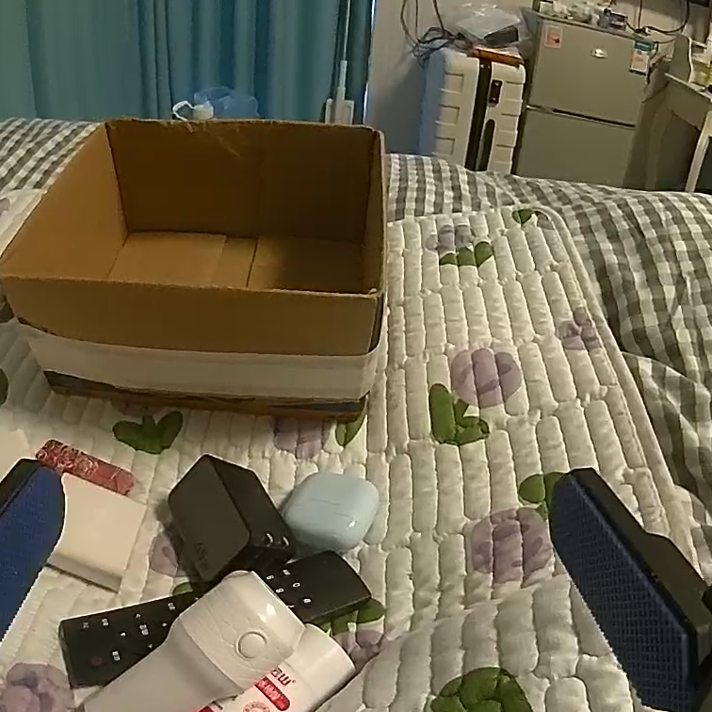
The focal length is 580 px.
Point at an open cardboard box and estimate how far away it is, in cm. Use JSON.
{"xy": [208, 316], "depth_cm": 29.8}
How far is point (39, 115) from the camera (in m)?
1.532
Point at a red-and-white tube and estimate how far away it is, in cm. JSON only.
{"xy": [279, 707], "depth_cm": 20.1}
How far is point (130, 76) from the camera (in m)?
2.106
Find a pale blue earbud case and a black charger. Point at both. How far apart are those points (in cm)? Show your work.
Pale blue earbud case: at (332, 507), depth: about 30.1 cm
Black charger: at (229, 528), depth: about 27.2 cm
Gap in the image plane: about 5.3 cm
Depth gap = 30.1 - 27.2 = 2.9 cm
Distance = sqrt(gap in the image plane^2 + depth gap^2) = sqrt(5.3^2 + 2.9^2) = 6.0 cm
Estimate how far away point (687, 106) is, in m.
1.625
